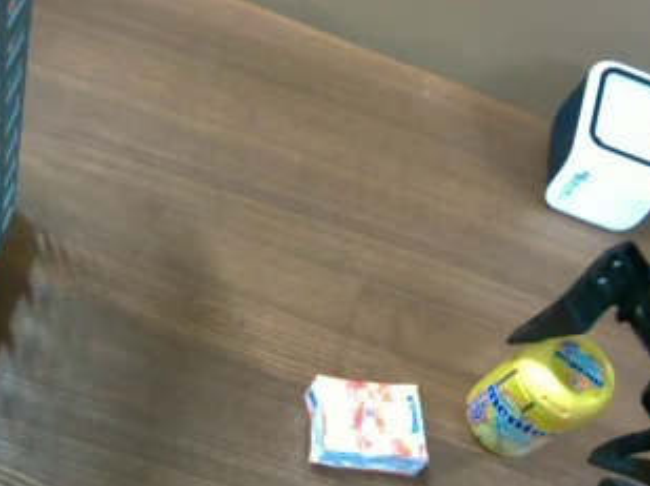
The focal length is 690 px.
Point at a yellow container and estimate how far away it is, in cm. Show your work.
Location: (545, 392)
Opposite edges: (471, 429), (607, 358)
Size in pixels = √((607 − 471)² + (429 − 358)²) = 153 px
Real size ≈ 9.7 cm
Distance = focal length × real size ÷ size in pixels = 690 × 9.7 ÷ 153 = 43.7 cm
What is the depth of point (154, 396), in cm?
43.6
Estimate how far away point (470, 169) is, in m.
0.618
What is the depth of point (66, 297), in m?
0.460
